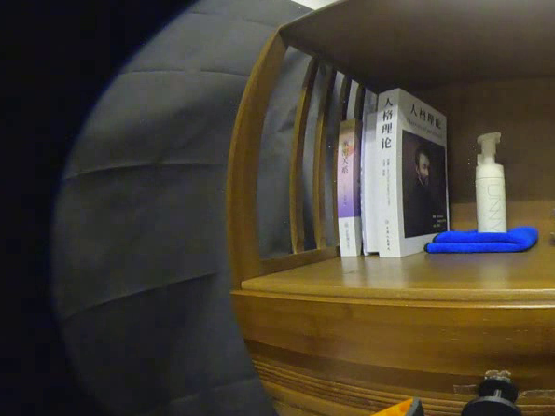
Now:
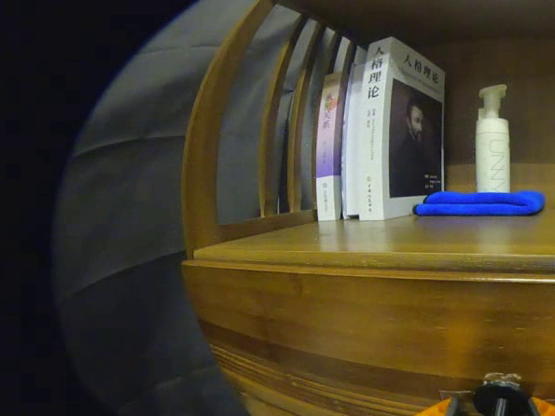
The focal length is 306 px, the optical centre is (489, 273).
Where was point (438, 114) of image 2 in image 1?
[442, 157]
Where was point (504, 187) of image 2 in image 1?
[501, 226]
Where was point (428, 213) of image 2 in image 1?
[437, 250]
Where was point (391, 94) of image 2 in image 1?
[402, 145]
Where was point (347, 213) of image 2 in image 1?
[367, 250]
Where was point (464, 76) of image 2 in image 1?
[464, 118]
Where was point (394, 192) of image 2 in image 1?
[408, 233]
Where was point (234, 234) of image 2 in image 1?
[273, 267]
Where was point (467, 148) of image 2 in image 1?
[469, 190]
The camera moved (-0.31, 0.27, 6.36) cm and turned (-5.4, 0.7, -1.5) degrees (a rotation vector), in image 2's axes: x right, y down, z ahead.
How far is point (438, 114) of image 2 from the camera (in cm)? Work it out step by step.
Match in image 1: (442, 157)
Lens distortion: too large to triangulate
Estimated depth ≈ 40.0 cm
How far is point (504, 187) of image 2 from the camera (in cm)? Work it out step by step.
Match in image 1: (501, 226)
Lens distortion: too large to triangulate
Estimated depth ≈ 36.5 cm
